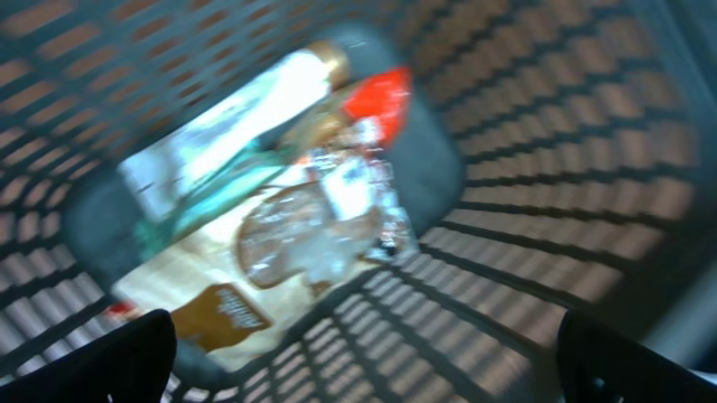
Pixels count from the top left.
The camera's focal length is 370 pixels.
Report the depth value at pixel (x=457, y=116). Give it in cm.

37.2 centimeters

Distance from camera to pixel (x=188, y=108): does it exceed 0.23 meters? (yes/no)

yes

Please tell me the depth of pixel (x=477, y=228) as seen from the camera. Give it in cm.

33.0 centimeters

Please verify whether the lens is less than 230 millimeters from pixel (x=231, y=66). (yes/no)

no

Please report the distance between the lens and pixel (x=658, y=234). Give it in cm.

20.1 centimeters

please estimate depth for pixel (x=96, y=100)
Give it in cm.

22.2 centimeters

